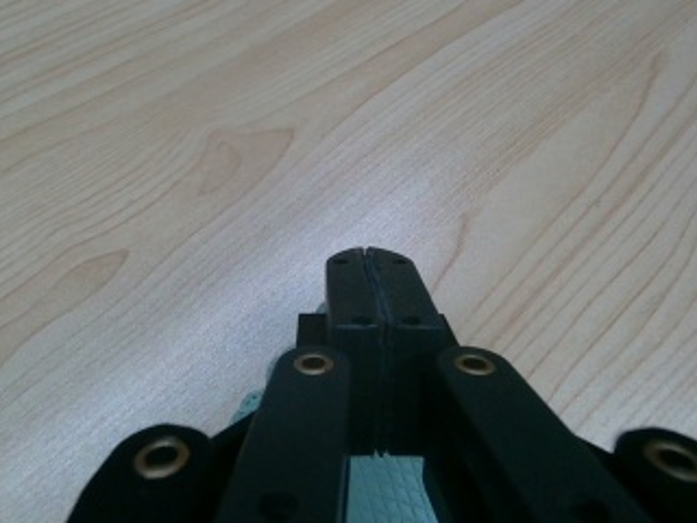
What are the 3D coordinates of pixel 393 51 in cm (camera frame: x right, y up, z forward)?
(1.7, 8.0, 18.1)

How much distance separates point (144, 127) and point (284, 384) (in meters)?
0.124

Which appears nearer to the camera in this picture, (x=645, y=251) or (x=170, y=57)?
(x=645, y=251)

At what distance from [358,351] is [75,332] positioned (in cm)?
8.6

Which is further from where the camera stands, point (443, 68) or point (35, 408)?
point (443, 68)

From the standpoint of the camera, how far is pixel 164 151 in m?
0.152

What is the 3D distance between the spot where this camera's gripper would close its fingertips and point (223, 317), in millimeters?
40

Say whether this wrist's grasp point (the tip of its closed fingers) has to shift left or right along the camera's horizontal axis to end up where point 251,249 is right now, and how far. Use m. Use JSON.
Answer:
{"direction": "left", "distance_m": 0.031}

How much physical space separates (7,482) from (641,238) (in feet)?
0.608

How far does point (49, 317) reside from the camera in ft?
0.408

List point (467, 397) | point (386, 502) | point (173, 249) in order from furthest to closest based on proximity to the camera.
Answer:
point (173, 249)
point (386, 502)
point (467, 397)

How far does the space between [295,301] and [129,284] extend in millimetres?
47

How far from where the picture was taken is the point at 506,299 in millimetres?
137

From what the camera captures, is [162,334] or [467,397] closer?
[467,397]

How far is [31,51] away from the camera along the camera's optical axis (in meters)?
0.169

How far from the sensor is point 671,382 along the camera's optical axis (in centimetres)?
13.0

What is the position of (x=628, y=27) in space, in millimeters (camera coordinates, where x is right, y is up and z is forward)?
(112, 94, 195)

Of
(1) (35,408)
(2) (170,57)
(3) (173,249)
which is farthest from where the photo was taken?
(2) (170,57)

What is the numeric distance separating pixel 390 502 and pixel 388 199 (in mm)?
89

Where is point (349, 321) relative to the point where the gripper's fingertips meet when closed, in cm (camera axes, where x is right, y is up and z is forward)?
(-0.2, -0.3, -3.1)

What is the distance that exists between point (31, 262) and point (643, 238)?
0.602 ft

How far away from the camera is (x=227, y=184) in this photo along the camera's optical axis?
14.8cm

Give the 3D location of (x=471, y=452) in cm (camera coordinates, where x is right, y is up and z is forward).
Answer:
(1.6, -2.5, 6.2)

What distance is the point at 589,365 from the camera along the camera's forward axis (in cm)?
13.0

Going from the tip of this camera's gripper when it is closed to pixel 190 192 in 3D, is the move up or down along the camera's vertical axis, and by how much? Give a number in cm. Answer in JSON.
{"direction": "up", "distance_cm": 2.9}

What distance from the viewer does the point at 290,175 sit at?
152 mm

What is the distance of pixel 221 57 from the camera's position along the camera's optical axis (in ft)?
0.569
